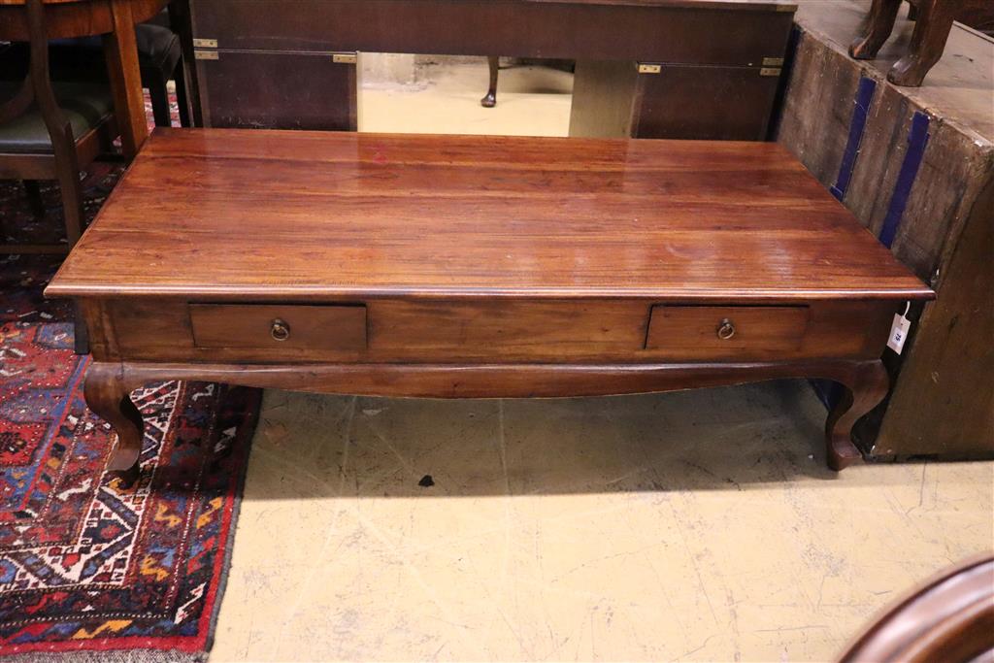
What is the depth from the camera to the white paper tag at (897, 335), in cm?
169.2
